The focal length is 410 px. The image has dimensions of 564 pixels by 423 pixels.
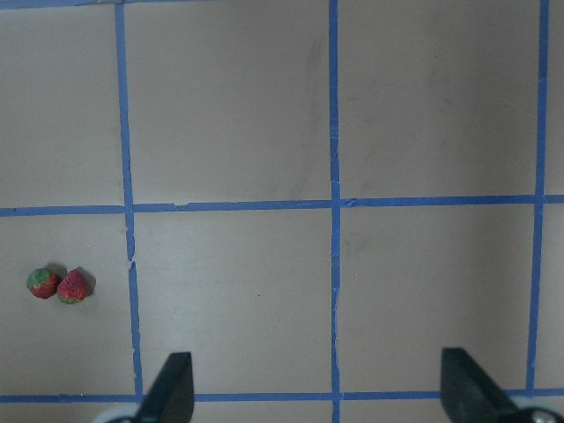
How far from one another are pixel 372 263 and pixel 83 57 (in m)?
0.411

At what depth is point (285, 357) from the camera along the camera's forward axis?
19.52 inches

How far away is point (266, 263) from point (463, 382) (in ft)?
1.206

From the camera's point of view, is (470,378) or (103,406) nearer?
(470,378)

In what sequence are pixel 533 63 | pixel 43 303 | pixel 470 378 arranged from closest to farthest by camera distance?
pixel 470 378 → pixel 533 63 → pixel 43 303

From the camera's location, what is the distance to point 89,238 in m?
0.486

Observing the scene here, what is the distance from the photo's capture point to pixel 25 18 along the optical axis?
464 mm

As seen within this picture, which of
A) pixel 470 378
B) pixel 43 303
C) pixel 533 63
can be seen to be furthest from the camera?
pixel 43 303

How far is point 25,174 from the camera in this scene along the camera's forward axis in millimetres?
480

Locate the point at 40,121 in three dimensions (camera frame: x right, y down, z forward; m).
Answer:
(-0.282, -0.107, 0.475)

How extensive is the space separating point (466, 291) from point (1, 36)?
2.025ft

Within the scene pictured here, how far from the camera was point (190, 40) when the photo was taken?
1.522 feet

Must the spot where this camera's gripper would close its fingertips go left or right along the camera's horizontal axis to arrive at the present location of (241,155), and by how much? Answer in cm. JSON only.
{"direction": "left", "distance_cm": 6.0}

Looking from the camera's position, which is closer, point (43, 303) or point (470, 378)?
point (470, 378)

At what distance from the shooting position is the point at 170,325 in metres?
0.494

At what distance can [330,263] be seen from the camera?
1.592 feet

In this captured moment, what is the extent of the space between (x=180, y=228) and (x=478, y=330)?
376mm

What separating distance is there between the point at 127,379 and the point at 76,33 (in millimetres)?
412

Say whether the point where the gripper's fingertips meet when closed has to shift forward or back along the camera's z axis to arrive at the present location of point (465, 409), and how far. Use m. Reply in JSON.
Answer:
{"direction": "back", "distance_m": 0.035}

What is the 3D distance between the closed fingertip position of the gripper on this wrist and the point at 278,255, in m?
0.325

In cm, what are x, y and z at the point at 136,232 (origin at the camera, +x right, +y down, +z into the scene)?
(-17.4, 2.3, 48.5)

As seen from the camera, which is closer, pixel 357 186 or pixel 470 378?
pixel 470 378

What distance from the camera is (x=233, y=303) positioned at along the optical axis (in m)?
0.491

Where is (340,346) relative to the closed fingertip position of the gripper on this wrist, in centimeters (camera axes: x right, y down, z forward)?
(5.7, 10.4, 33.3)

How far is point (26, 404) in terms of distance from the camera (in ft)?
1.659

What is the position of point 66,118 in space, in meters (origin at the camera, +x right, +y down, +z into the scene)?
(-0.251, -0.109, 0.474)

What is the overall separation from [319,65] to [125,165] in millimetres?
251
